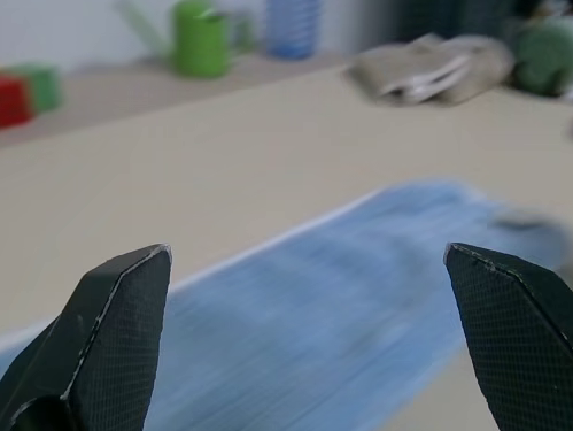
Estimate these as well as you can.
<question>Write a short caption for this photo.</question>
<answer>Blue cloth spread on a pale tabletop</answer>
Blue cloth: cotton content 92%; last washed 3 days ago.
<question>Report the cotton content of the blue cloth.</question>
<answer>92%</answer>
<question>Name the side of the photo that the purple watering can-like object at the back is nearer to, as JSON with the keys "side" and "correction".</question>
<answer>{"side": "left", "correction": "The object is green, not purple."}</answer>
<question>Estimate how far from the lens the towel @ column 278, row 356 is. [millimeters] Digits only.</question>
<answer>181</answer>
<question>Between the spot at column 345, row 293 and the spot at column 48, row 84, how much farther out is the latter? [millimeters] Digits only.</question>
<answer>224</answer>
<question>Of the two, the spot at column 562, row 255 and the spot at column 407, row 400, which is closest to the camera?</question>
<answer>spot at column 407, row 400</answer>
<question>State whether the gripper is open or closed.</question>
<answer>Open</answer>
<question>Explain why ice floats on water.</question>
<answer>Ice is less dense than liquid water, so it floats.</answer>
